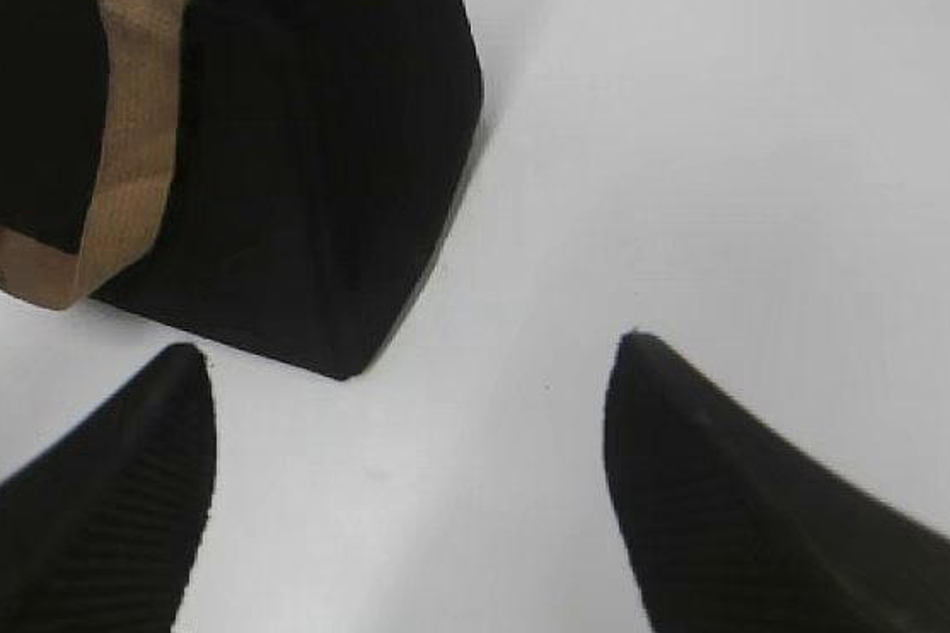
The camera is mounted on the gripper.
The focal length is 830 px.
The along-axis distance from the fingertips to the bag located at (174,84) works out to 0.134 metres.
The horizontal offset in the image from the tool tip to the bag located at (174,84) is 0.064 metres left.
